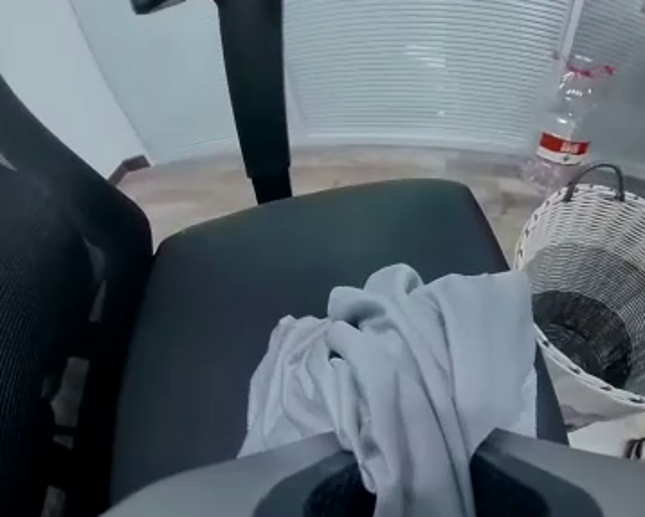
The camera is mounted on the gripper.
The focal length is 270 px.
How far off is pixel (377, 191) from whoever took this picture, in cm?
Around 31.6 centimeters.
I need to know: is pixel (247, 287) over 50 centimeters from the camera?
No.
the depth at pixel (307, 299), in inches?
The depth is 10.4 inches.
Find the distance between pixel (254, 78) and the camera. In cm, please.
Somewhere near 26.3 centimeters.
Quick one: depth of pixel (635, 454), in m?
Roughly 0.249 meters from the viewpoint.
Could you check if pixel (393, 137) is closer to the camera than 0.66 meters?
No.
